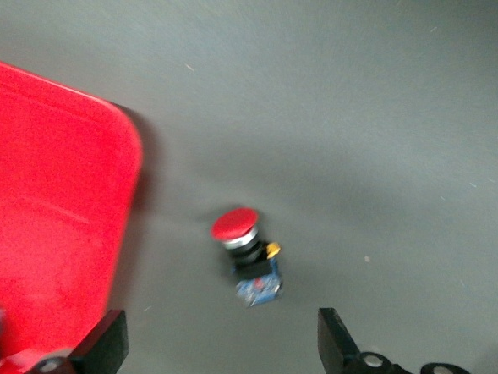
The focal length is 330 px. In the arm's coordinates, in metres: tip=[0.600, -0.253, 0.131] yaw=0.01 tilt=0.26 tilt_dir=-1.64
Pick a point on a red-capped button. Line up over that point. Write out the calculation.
Red-capped button: at (235, 223)
Where the gripper would land: (233, 240)
Offset right in the picture ≈ 0.001 m
Offset up in the picture ≈ 0.011 m
Picture right, in the arm's axes = (cos(yaw), sin(yaw)) = (cos(0.01), sin(0.01)) = (1.000, 0.010)
Picture up, in the arm's axes = (-sin(yaw), cos(yaw)) = (-0.010, 1.000)
Move = offset right × picture right + offset up × picture up = 0.001 × (1.000, 0.010) + 0.011 × (-0.010, 1.000) = (0.001, 0.011) m
New position = tip + move = (0.600, -0.253) + (0.001, 0.011) = (0.601, -0.242) m
Length of the move = √(0.001² + 0.011²) = 0.011 m
Lined up to begin with (within 0.02 m)? 0.011 < 0.02, so yes
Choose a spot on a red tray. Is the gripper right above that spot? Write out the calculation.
Red tray: at (57, 154)
Where the gripper would land: (233, 240)
Offset right in the picture ≈ -0.144 m
Offset up in the picture ≈ 0.066 m
Picture right, in the arm's axes = (cos(yaw), sin(yaw)) = (cos(0.01), sin(0.01)) = (1.000, 0.010)
Picture up, in the arm's axes = (-sin(yaw), cos(yaw)) = (-0.010, 1.000)
Move = offset right × picture right + offset up × picture up = -0.144 × (1.000, 0.010) + 0.066 × (-0.010, 1.000) = (-0.145, 0.065) m
New position = tip + move = (0.600, -0.253) + (-0.145, 0.065) = (0.455, -0.188) m
Length of the move = √((-0.145)² + 0.065²) = 0.159 m
Lined up (within 0.02 m)? 0.159 ≥ 0.02, so no
